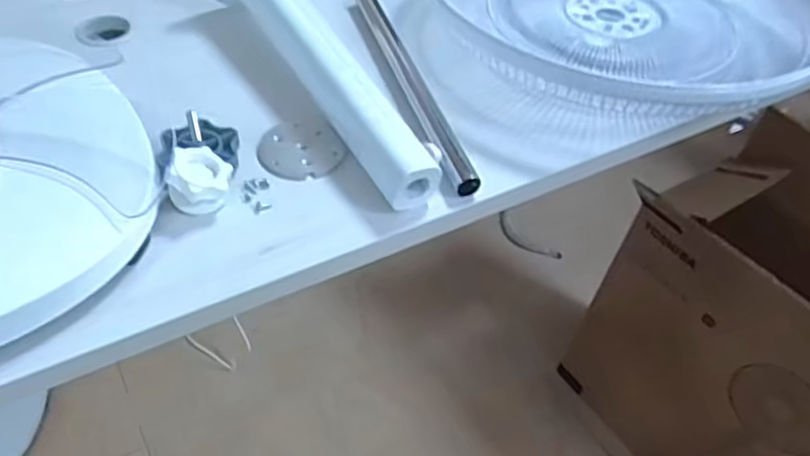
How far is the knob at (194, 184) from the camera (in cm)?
53.6
